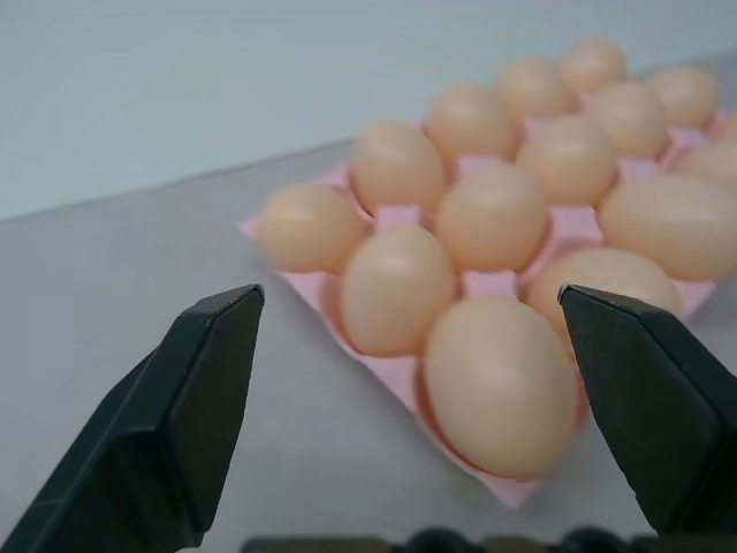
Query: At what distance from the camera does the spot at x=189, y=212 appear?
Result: 23.0 cm.
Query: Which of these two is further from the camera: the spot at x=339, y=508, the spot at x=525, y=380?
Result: The spot at x=339, y=508.
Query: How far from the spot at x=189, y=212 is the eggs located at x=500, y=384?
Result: 18.1 cm.
